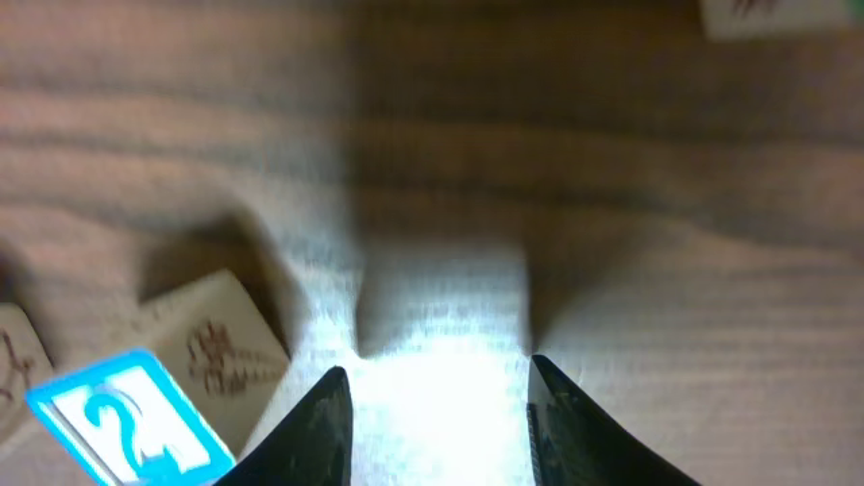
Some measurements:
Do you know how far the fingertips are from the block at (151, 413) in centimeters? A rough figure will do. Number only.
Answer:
5
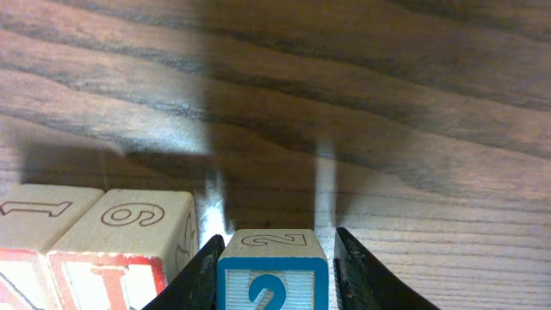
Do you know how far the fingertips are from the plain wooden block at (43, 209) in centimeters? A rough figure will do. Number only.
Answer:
7
